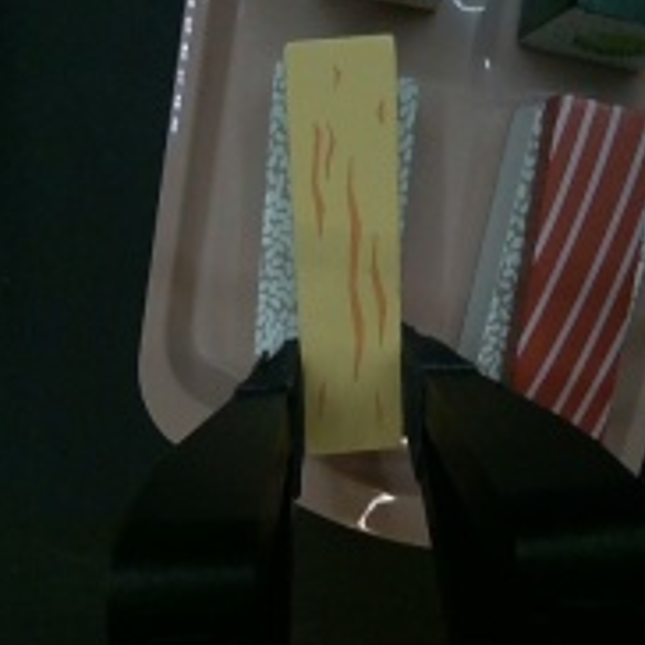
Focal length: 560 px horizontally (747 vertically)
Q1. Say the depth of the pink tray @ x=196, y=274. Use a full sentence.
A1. In this image, the depth of the pink tray @ x=196, y=274 is roughly 0.133 m.

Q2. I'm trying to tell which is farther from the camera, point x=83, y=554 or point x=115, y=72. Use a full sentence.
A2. Measured from the camera, the farther of point x=83, y=554 and point x=115, y=72 is point x=83, y=554.

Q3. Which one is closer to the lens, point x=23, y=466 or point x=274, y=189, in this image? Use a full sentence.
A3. Out of point x=23, y=466 and point x=274, y=189, closest to the camera is point x=274, y=189.

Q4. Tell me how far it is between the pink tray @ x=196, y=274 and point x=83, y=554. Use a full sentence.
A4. In the real scene, the pink tray @ x=196, y=274 and point x=83, y=554 are separated by 0.069 m, point to point.

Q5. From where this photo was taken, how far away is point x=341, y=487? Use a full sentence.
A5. Relative to the camera, point x=341, y=487 sits at a depth of 0.130 m.

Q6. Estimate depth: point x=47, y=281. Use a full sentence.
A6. Point x=47, y=281 has a depth from the camera of 0.141 m.

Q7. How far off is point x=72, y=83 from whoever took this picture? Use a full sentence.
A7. Looking through the camera, point x=72, y=83 is about 0.133 m away.

